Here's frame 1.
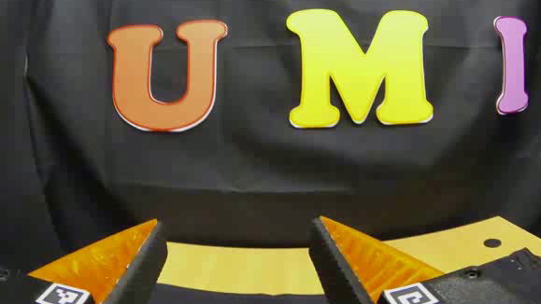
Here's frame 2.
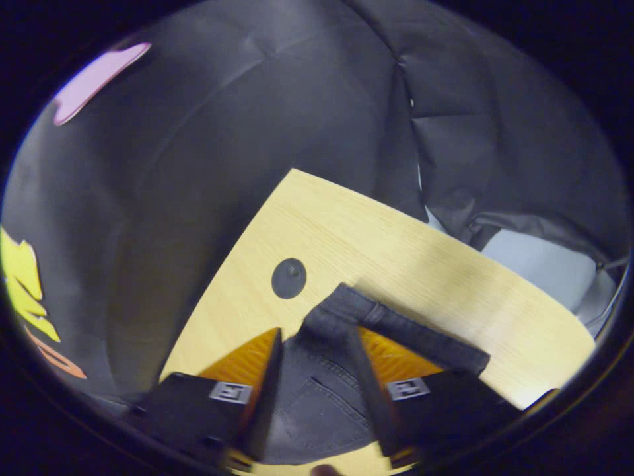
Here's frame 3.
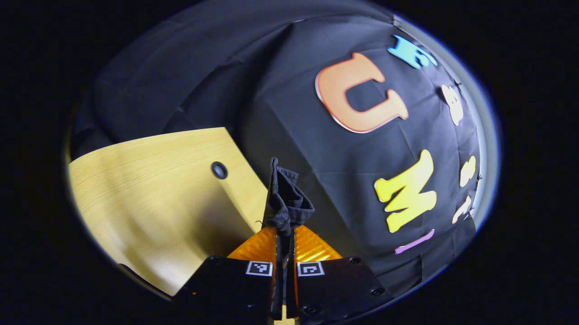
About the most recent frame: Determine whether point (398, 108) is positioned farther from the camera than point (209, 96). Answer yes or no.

no

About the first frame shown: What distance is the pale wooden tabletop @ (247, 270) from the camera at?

approximately 23.2 inches

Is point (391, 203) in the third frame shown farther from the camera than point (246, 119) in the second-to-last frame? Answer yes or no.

yes

